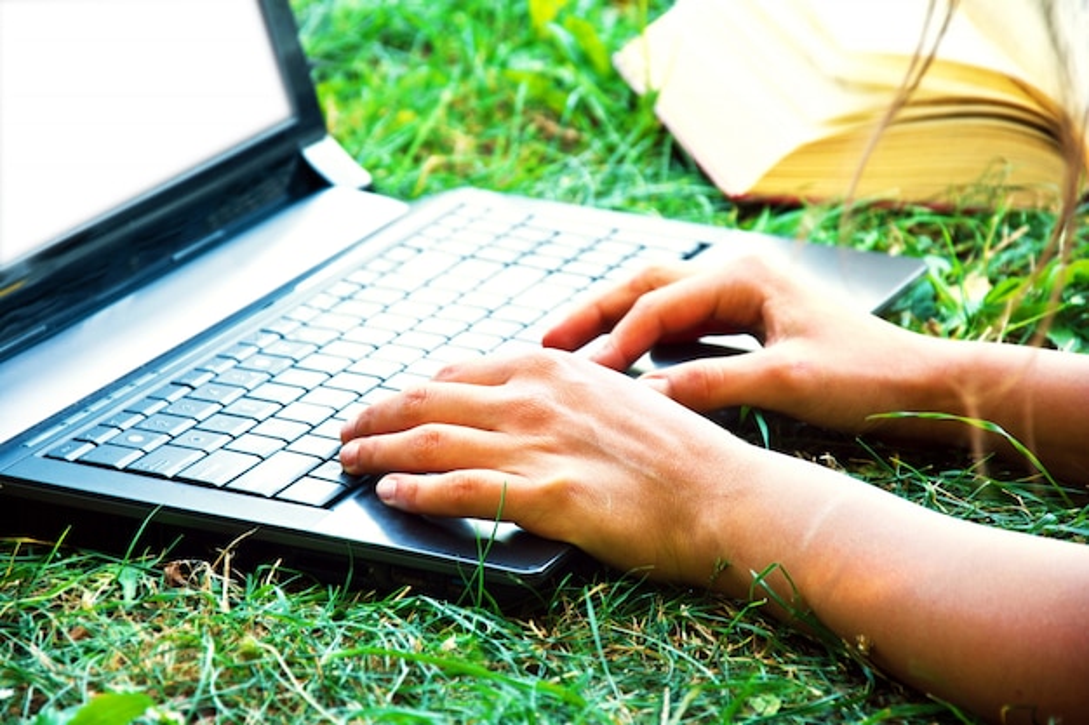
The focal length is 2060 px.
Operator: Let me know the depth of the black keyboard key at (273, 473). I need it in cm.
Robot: 72.1 centimetres.
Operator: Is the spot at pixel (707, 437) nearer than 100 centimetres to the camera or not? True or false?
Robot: True.
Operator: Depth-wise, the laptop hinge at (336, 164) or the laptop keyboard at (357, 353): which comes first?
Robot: The laptop keyboard.
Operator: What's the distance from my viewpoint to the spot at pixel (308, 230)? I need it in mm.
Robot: 911 millimetres.
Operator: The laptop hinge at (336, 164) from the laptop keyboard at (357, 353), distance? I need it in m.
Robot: 0.173 metres.
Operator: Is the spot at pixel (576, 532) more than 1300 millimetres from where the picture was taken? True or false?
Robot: False.
